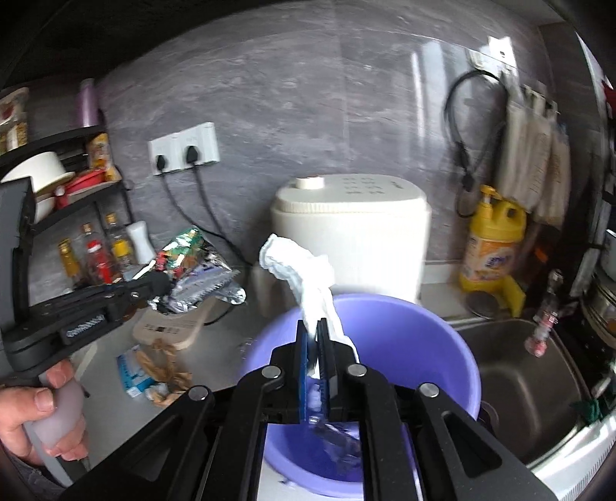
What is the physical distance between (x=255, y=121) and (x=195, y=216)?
25.4cm

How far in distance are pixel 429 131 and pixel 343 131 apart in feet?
0.564

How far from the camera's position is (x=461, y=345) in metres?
0.165

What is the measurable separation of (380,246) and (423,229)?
5.9cm

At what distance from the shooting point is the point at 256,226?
50.2 cm

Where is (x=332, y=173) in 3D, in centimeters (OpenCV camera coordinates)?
(4.8, -17.5, 43.2)

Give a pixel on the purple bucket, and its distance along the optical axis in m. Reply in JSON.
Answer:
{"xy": [454, 347], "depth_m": 0.171}

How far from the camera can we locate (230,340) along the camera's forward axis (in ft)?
1.364

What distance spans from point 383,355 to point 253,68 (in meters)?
0.528

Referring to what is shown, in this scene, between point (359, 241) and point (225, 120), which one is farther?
point (225, 120)

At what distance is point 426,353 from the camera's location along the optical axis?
0.691ft

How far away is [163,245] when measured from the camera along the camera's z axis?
547 mm

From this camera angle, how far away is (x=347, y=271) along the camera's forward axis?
265mm

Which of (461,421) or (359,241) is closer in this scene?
(461,421)

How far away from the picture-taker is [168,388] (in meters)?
0.297

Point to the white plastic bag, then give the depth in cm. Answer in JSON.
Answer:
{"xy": [308, 278], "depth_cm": 13.9}

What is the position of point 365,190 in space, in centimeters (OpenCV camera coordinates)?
(7.1, -9.2, 27.9)

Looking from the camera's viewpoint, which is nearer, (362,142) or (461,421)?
(461,421)

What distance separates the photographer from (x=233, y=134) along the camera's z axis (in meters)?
0.403
